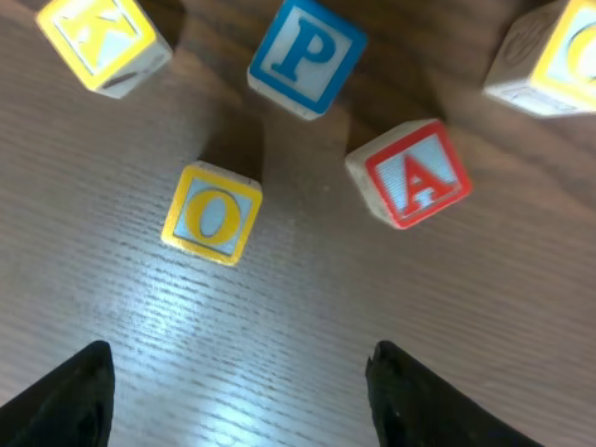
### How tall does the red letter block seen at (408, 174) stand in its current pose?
31 millimetres

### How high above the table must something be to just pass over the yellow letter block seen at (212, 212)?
30 millimetres

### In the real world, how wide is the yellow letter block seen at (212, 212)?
29 millimetres

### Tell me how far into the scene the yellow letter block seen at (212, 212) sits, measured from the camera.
147 millimetres

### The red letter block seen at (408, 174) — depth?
142 millimetres

